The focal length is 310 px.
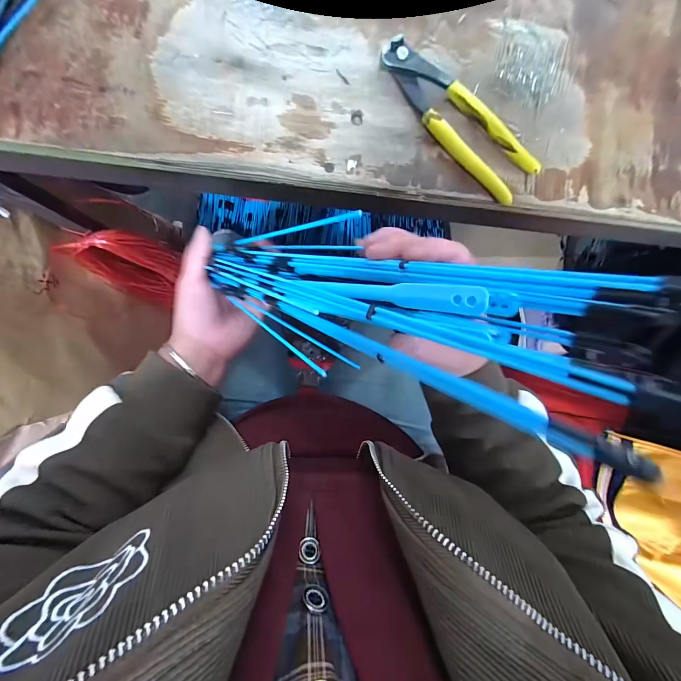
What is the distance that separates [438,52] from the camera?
0.934 ft

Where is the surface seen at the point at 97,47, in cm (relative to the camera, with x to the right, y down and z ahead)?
(-19.7, -23.7, 25.0)

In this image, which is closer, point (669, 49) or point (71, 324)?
point (669, 49)

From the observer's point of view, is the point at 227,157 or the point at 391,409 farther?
the point at 391,409

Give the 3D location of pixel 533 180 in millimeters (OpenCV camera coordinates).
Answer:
(180, -149, 289)

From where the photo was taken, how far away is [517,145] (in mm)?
276

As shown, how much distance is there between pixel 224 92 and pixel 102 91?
9.5cm

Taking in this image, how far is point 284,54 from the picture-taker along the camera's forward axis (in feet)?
0.882

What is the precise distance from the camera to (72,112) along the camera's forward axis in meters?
0.245

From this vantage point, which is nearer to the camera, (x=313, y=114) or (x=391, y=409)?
(x=313, y=114)

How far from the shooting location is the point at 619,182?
0.300m

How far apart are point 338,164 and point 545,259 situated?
687 millimetres

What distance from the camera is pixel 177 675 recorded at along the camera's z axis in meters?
0.092

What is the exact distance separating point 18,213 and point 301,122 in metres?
0.420

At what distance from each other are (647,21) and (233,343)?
0.528 meters

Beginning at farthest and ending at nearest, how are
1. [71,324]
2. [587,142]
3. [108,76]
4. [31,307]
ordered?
[71,324]
[31,307]
[587,142]
[108,76]

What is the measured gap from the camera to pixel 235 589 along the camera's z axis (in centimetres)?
11.0

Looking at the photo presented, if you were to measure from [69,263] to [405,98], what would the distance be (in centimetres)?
52.0

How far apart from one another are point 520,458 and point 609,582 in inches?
3.33

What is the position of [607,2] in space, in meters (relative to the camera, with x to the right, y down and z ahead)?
(0.265, -0.336, 0.307)

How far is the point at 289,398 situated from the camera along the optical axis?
0.344m

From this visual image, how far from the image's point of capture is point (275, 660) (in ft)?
0.374

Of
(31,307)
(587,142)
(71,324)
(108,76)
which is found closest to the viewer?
(108,76)
